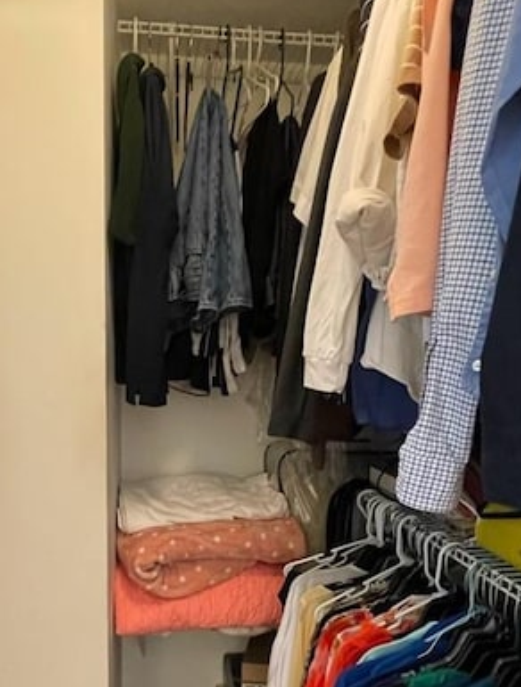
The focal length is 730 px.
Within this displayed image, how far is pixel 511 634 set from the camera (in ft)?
3.84

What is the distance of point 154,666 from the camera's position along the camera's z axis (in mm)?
2173

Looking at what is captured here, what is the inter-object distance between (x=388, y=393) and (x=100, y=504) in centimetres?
75

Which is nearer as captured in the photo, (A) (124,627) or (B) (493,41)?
(B) (493,41)

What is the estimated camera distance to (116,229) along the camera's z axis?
1662 millimetres

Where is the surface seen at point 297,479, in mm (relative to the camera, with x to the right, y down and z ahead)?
(104, 398, 2087)

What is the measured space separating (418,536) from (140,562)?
662mm

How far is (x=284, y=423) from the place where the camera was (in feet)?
4.55

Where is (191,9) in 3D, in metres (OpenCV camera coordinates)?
(-0.18, -0.79, 1.99)

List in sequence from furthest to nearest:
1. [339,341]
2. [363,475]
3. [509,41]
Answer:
[363,475] > [339,341] > [509,41]

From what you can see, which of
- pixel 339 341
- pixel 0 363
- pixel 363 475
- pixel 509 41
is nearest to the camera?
pixel 509 41

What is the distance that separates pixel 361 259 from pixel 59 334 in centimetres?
77

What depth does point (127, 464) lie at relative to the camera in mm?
2139

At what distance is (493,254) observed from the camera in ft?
2.28

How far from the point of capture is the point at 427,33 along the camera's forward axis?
89 cm

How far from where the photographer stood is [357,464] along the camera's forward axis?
1.99m

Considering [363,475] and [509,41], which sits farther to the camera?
[363,475]

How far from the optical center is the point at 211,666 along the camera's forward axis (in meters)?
2.20

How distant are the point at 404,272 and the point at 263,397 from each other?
1.38 m

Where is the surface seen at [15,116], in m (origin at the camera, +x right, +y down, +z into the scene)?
(-0.50, -0.44, 1.54)

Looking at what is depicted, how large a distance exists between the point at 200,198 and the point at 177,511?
2.45 ft

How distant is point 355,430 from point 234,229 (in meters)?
0.58

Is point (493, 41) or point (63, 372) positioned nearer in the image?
point (493, 41)
